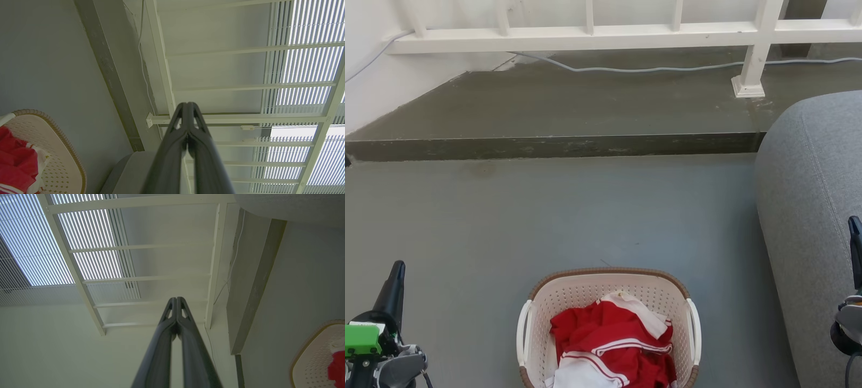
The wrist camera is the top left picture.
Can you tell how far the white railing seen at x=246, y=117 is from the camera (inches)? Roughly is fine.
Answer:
around 36 in
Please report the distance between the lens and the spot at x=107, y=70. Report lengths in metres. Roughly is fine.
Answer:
around 0.72 m
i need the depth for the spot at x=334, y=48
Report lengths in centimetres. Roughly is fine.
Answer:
around 67 cm
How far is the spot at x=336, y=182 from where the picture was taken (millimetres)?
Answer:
around 1141 mm
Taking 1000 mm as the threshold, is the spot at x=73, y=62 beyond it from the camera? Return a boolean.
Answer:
false
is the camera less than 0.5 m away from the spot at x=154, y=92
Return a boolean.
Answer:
false
